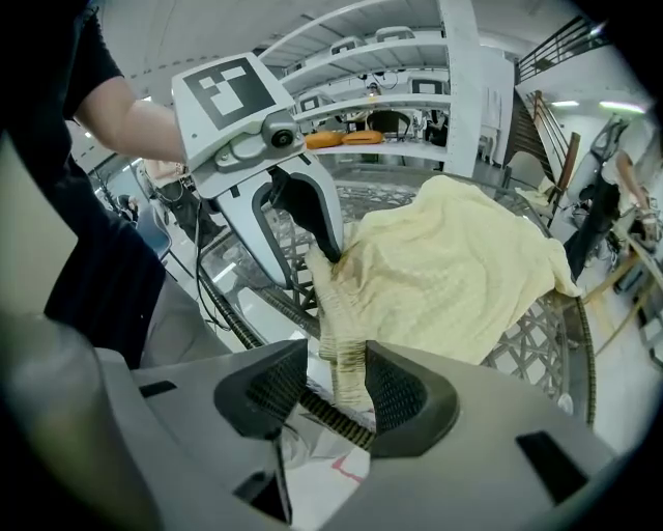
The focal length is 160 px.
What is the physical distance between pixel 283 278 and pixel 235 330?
92 millimetres

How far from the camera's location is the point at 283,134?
0.313ft

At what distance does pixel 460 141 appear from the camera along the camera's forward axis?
952 mm

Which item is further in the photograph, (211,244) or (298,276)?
(211,244)

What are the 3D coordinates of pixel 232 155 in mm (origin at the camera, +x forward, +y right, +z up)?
(90, -76, 81)

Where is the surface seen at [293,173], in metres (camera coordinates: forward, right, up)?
(0.121, -0.035, 0.078)

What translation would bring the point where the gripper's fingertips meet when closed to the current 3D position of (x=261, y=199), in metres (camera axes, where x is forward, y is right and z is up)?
(0.006, -0.051, 0.104)

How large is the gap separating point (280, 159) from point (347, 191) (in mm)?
277

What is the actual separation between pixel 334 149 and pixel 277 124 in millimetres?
1529

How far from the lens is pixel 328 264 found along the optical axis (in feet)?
0.483

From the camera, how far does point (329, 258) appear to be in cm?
14.8

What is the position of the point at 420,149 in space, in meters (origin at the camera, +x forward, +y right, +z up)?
(0.994, 0.685, 0.917)

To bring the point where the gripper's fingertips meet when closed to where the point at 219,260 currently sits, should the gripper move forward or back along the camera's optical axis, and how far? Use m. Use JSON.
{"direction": "forward", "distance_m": 0.133}

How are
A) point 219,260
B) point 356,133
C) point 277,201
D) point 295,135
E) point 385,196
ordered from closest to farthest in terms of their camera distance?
1. point 295,135
2. point 277,201
3. point 219,260
4. point 385,196
5. point 356,133

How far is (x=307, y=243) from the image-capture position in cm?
23.3

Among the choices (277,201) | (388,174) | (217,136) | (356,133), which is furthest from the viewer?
(356,133)

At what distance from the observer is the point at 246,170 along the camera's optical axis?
102 mm

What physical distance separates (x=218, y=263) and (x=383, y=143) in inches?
64.61

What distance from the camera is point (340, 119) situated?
1545 mm

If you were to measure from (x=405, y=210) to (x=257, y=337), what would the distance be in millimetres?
236

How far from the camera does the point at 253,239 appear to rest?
108mm

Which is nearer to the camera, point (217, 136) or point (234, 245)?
point (217, 136)

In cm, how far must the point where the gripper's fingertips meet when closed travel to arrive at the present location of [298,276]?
9.7

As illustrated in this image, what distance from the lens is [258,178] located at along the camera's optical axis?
108 millimetres

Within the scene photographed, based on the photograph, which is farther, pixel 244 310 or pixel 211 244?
pixel 211 244

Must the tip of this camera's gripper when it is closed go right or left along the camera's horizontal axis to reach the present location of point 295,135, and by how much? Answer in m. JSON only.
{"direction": "left", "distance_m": 0.024}

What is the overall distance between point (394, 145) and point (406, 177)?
112.1cm
